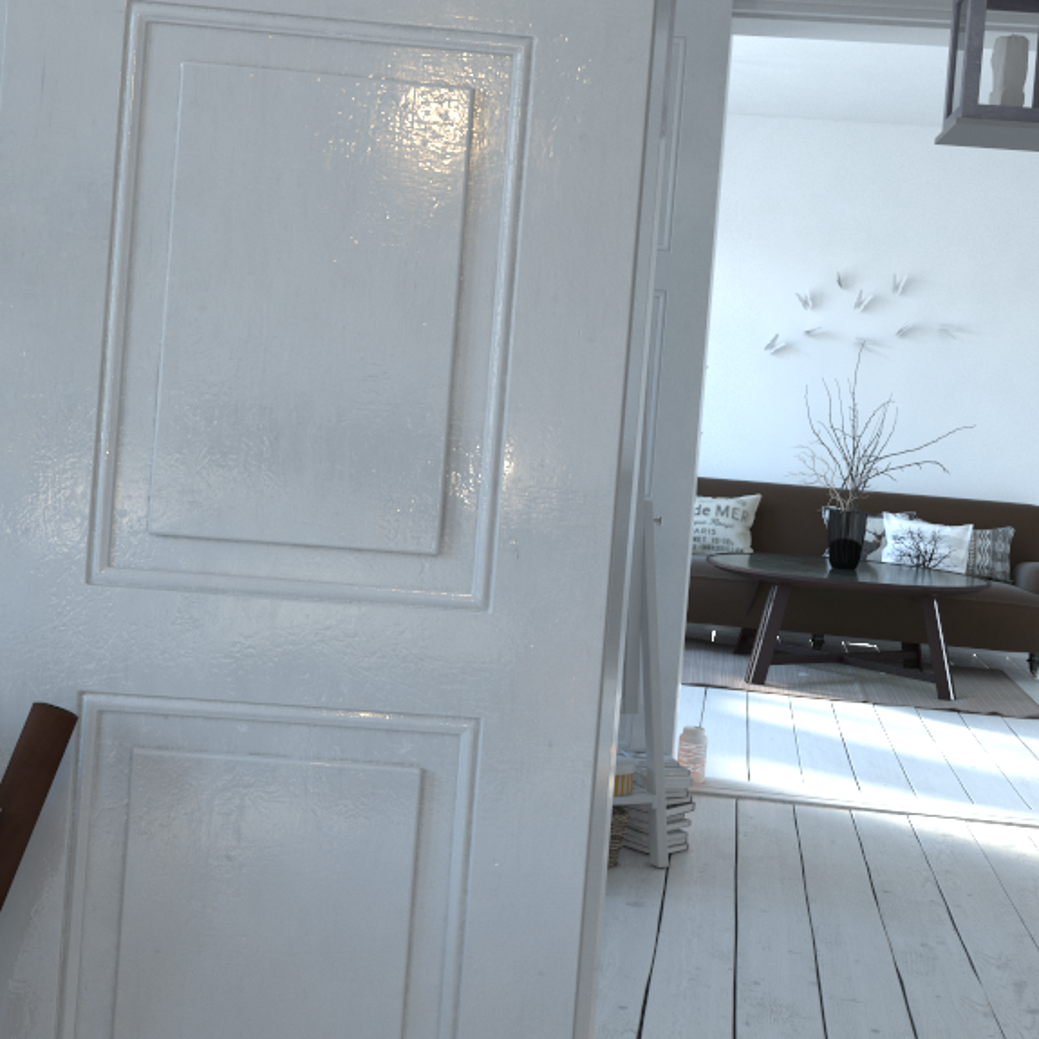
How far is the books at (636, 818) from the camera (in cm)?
416.7
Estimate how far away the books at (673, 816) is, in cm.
417.2
